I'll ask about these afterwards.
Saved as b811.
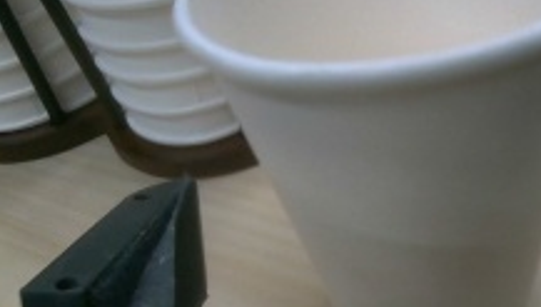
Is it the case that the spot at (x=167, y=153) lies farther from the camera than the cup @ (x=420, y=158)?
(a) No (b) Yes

b

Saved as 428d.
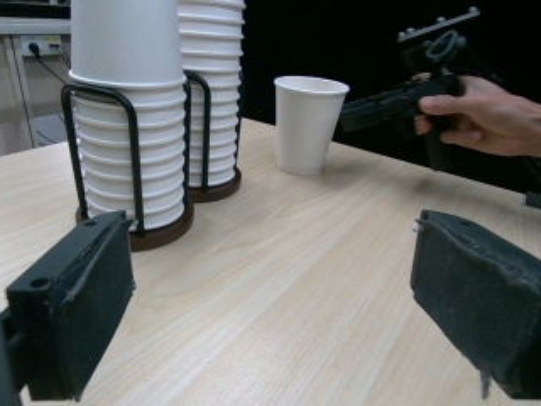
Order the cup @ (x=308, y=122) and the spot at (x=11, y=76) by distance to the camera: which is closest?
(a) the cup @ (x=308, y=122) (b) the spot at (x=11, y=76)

a

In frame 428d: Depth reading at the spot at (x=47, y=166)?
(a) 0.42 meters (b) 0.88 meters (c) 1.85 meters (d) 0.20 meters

a

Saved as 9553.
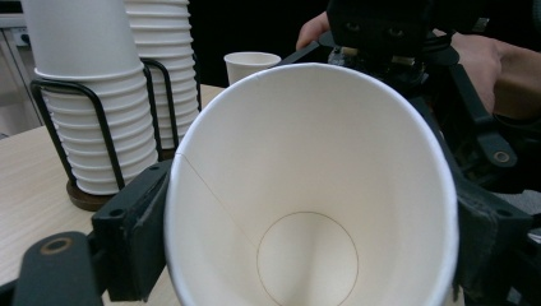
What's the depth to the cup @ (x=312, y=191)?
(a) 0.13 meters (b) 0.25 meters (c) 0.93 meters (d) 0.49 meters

a

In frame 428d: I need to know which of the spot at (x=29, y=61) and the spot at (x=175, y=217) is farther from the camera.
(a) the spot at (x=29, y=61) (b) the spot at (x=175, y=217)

a

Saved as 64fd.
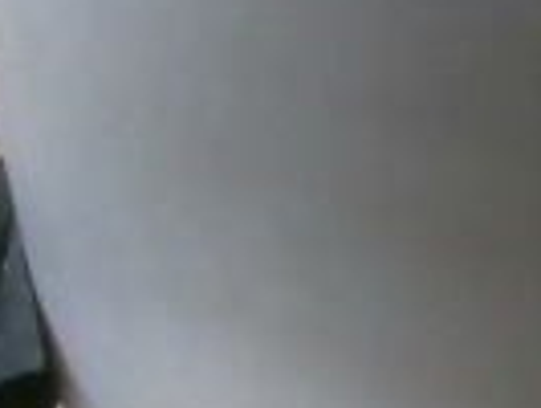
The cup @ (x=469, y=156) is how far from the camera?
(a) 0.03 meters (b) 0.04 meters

b

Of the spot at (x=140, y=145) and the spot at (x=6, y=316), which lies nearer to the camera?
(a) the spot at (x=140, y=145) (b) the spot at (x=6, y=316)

a

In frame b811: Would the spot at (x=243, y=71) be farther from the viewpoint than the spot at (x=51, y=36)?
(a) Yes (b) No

b

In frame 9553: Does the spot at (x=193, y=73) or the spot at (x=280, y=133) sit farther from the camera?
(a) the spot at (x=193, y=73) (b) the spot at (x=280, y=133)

a

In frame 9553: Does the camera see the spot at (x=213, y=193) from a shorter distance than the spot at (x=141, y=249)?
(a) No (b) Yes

a

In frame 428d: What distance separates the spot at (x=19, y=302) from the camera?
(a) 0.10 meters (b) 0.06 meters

b

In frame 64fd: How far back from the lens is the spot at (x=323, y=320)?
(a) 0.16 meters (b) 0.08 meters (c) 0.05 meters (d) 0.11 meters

c

